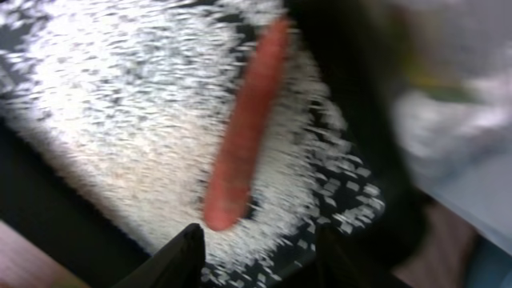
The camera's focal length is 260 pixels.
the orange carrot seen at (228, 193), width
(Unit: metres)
0.020 metres wide.
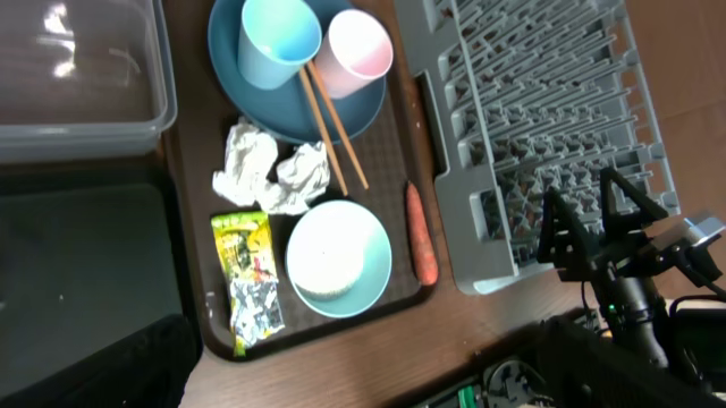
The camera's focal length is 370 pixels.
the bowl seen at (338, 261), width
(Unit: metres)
0.117 metres wide.
